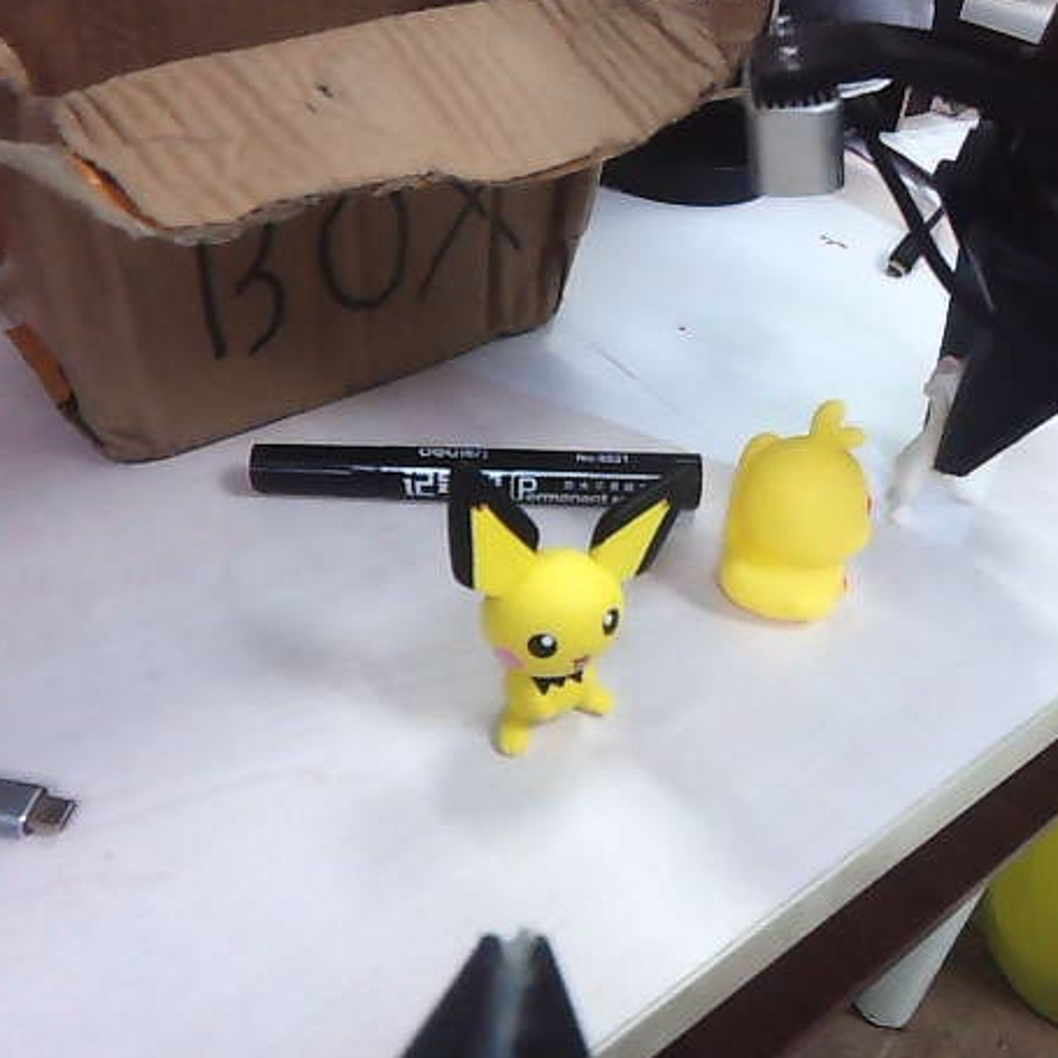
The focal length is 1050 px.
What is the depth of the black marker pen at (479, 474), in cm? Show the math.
True size ≈ 13.7 cm
Edges: (249, 468), (700, 481)
Apparent size = √((700 − 249)² + (481 − 468)²) = 451 px
Distance from the camera = focal length × true size ÷ apparent size = 1050 × 13.7 ÷ 451 = 31.9 cm
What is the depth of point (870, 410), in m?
0.397
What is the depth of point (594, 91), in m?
0.293
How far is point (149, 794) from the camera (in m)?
0.238
